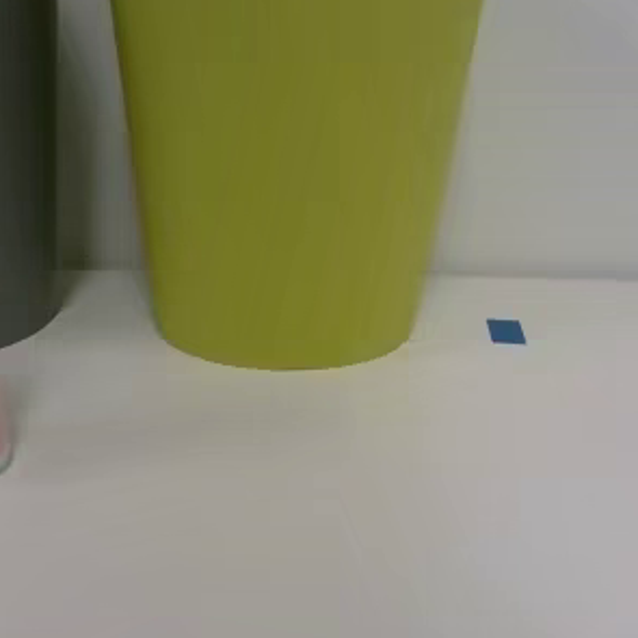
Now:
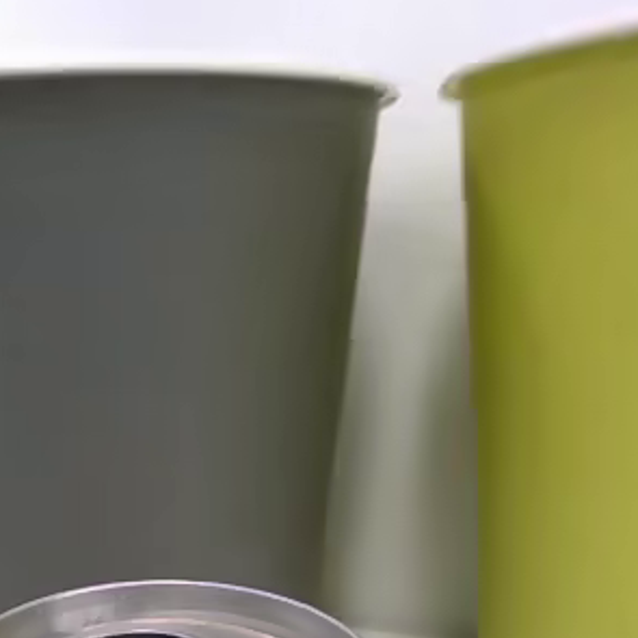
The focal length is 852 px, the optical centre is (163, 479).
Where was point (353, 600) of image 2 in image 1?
[98, 252]
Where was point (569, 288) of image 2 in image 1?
[136, 5]
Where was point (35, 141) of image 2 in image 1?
out of view
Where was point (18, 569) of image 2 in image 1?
out of view
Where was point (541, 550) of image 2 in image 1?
[148, 156]
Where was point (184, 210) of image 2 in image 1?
out of view
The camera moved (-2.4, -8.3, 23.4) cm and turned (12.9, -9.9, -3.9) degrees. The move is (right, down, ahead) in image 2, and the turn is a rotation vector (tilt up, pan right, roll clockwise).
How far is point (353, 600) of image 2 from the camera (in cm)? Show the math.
Match in image 1: (98, 252)
Lens distortion: small
With the camera's turn undone = (98, 252) rotated by (-12.9, 9.9, 3.9) degrees = (255, 450)
Disparity in y = 450 - 600 = -150 px
Pixels from centre = 450 - 479 = -29 px
Depth = (focal length * move down - pixels from centre * move ahead) / disparity = (852 * (-8.3) - (-29) * 23.4) / (-150) = (-7071.6 - (-678.6)) / (-150) = -6393 / (-150) = 42.6 cm
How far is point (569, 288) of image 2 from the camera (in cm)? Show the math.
Match in image 1: (136, 5)
Lens distortion: small
With the camera's turn undone = (136, 5) rotated by (-12.9, 9.9, 3.9) degrees = (304, 232)
Disparity in x = 304 - 569 = -265 px
Pixels from centre = 304 - 163 = 141 px
Depth = (focal length * move right - pixels from centre * move ahead) / disparity = (852 * (-2.4) - 141 * 23.4) / (-265) = (-2044.8 - 3299.4) / (-265) = -5344.2 / (-265) = 20.2 cm
